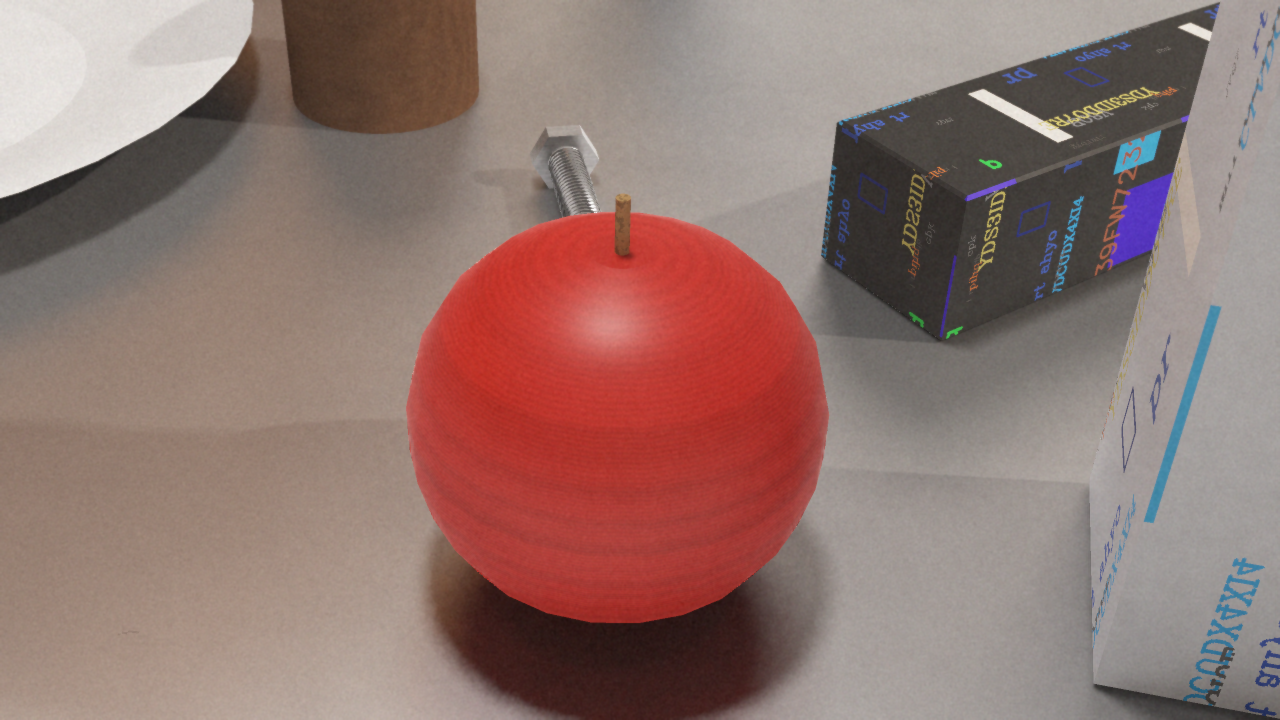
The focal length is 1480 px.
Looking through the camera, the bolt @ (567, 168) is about 38.1 cm away.
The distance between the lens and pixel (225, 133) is 41.7 cm.
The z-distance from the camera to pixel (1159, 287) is 25.7 cm.
